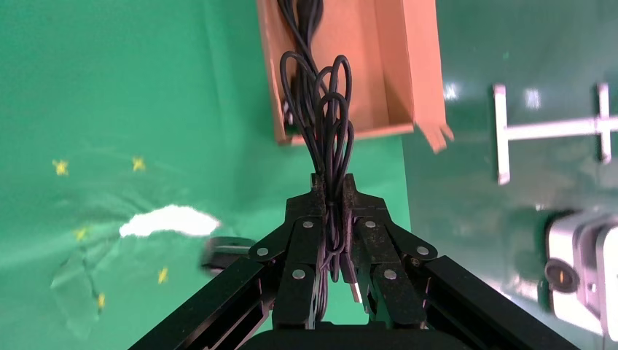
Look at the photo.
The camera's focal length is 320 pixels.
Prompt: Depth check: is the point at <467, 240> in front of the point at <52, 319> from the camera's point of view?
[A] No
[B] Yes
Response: A

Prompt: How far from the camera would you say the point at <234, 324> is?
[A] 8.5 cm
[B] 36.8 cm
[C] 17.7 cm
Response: A

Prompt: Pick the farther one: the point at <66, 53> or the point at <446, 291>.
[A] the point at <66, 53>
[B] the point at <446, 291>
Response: A

